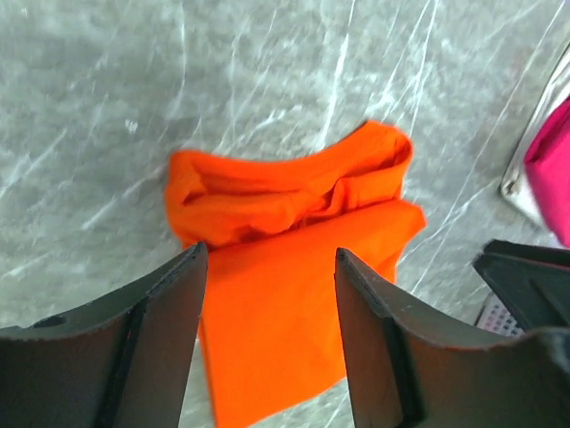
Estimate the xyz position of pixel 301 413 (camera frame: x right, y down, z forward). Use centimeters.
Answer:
(1.8, 22.1, 41.8)

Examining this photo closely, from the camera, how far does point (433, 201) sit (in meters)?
0.43

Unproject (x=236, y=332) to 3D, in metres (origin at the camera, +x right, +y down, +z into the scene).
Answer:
(-0.036, 0.088, 0.281)

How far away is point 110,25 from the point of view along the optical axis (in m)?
0.20

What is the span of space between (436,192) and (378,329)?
38.1 cm

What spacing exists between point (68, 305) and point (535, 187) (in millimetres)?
539

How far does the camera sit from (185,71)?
0.23 metres

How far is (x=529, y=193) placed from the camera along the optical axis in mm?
506

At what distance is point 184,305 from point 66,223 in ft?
0.45

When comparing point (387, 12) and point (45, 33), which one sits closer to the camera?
point (45, 33)

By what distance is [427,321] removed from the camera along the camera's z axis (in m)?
0.08

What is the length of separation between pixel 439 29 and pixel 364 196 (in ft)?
0.57

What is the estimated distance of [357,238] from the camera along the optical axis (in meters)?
0.30

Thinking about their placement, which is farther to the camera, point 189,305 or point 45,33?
point 45,33

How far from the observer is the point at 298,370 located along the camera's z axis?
0.33 m

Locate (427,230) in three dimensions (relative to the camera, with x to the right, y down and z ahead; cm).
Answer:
(16.6, 2.0, 44.1)

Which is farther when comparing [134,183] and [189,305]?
[134,183]

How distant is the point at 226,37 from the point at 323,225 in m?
0.15

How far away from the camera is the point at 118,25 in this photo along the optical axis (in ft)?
0.65

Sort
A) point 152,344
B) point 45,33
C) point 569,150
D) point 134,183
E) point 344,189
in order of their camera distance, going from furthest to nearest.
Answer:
point 569,150, point 344,189, point 134,183, point 45,33, point 152,344

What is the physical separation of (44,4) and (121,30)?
35 mm

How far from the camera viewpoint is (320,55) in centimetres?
27.7

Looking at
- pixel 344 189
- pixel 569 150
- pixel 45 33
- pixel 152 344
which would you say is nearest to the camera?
pixel 152 344
